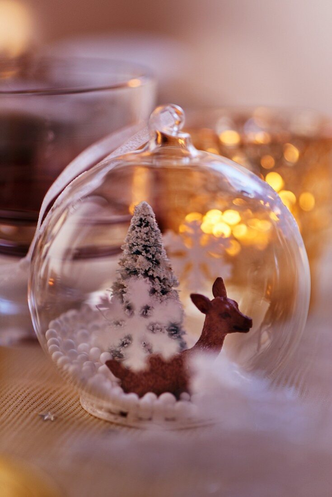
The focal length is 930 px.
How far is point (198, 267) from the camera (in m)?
0.311
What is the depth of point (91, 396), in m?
0.267
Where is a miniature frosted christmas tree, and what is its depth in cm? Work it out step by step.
Position in the image: (144, 296)
Opposite edges: (144, 202), (144, 364)
Apparent span = 364 - 202 = 162 px
Real span ≈ 4.5 cm
Depth = focal length × real span / apparent span = 930 × 4.5 / 162 = 25.8 cm
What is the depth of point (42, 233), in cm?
27.9
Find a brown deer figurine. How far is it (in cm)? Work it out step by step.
Position in the image: (180, 362)
Opposite edges: (127, 392), (237, 304)
Apparent span = √((237 - 127)² + (392 - 304)²) = 141 px
Real span ≈ 3.9 cm
Depth = focal length × real span / apparent span = 930 × 3.9 / 141 = 25.7 cm
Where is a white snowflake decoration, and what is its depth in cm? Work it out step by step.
Position in the image: (139, 324)
Opposite edges: (135, 277), (142, 368)
Apparent span = √((142 - 135)² + (368 - 277)²) = 91 px
Real span ≈ 2.5 cm
Depth = focal length × real span / apparent span = 930 × 2.5 / 91 = 25.5 cm
